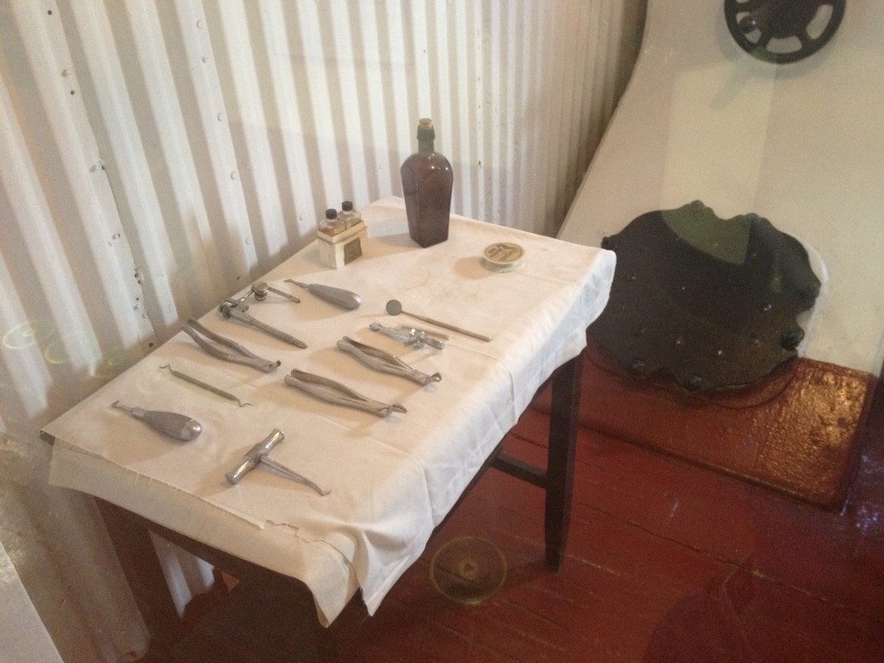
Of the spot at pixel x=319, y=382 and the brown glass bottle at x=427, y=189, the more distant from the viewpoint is the brown glass bottle at x=427, y=189.
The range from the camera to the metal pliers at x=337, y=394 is 1.59 metres.
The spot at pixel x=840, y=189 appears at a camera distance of 2.75 metres.
